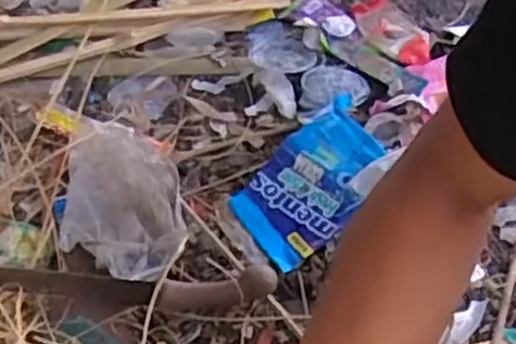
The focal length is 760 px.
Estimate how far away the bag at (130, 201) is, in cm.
91.9
